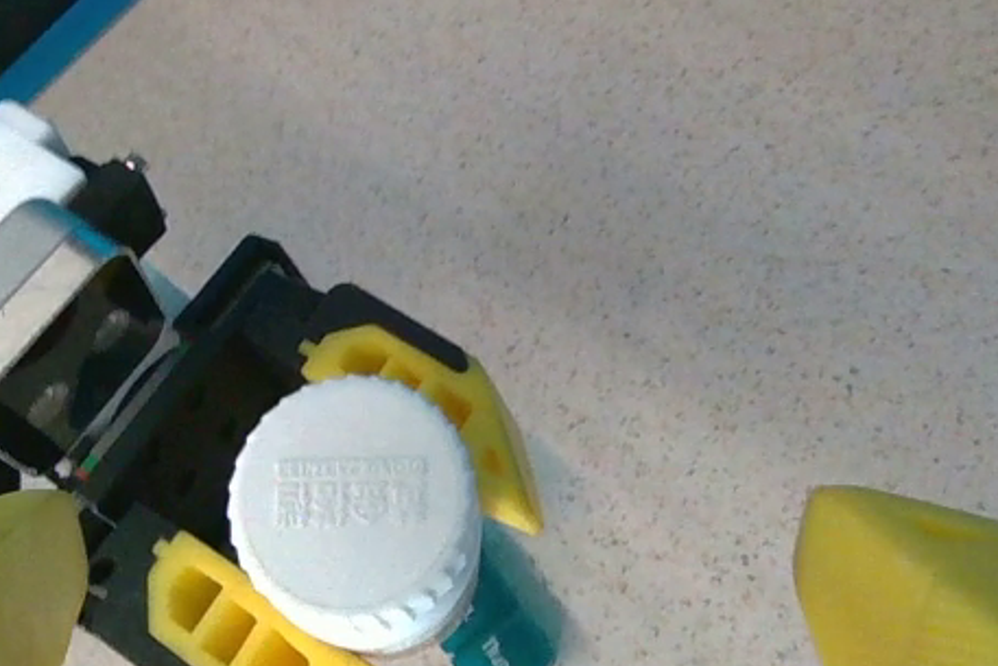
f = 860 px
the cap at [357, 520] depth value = 13 centimetres
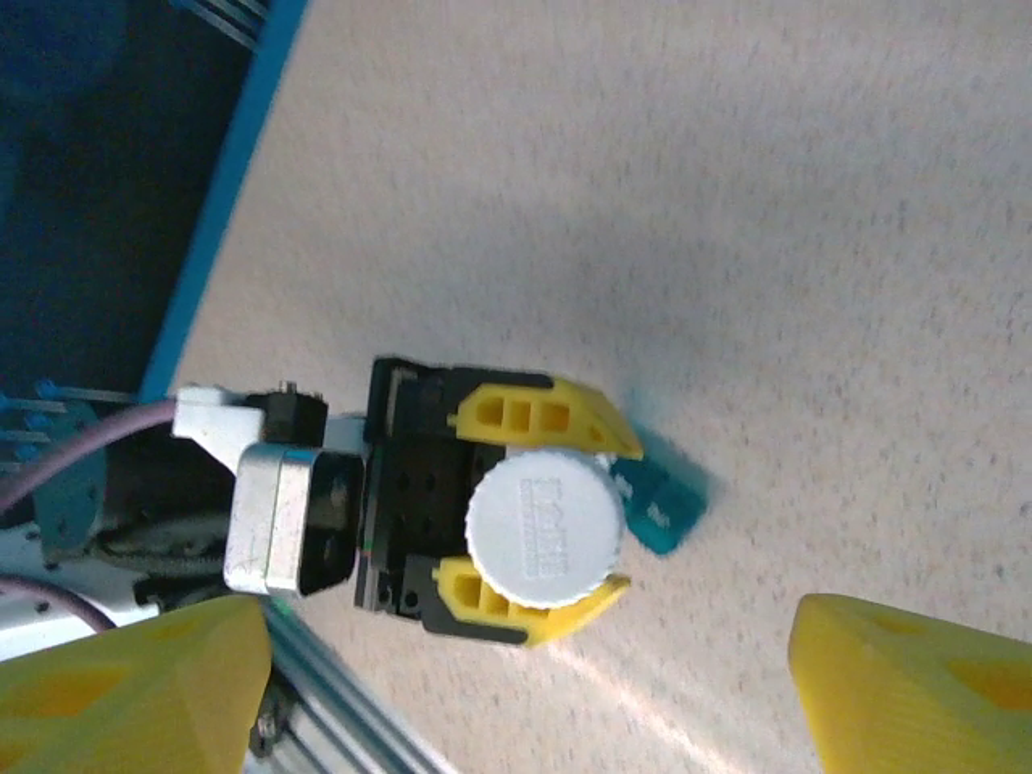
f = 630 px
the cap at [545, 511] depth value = 16 centimetres
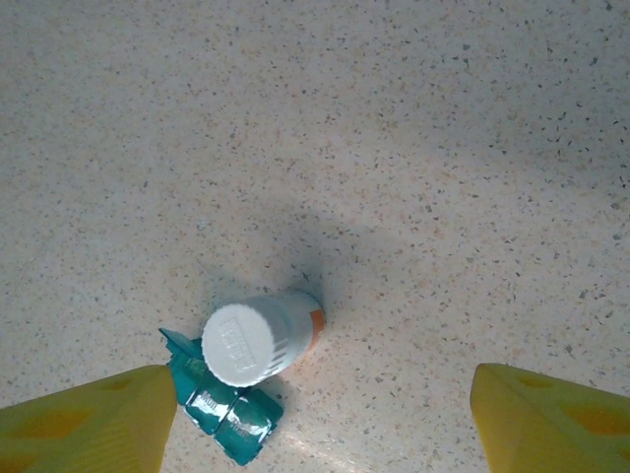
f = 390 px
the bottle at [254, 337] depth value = 18 centimetres
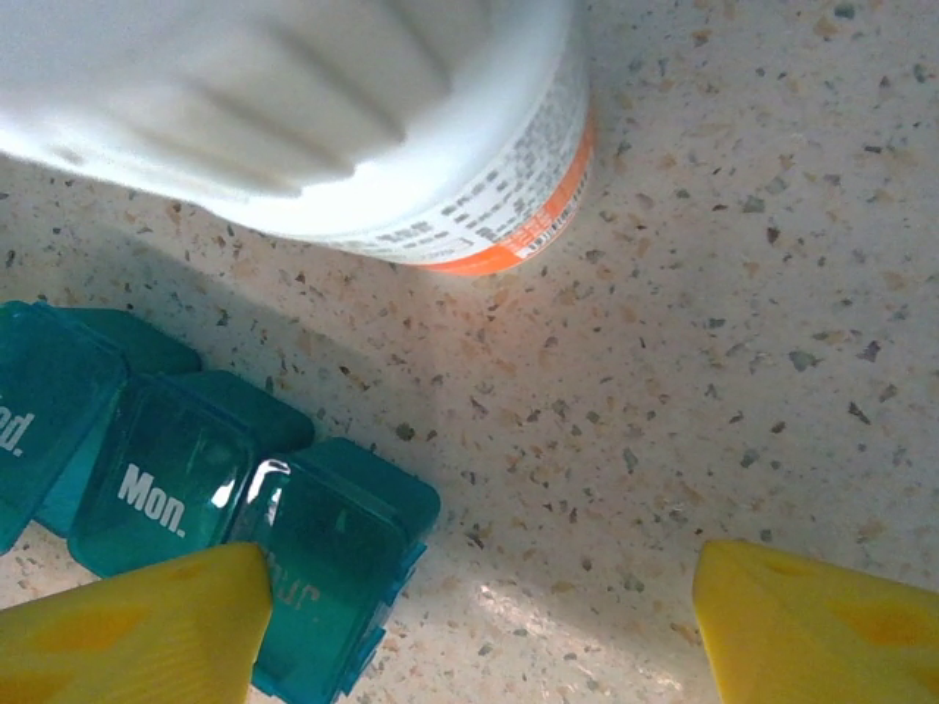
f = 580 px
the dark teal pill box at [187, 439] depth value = 10 centimetres
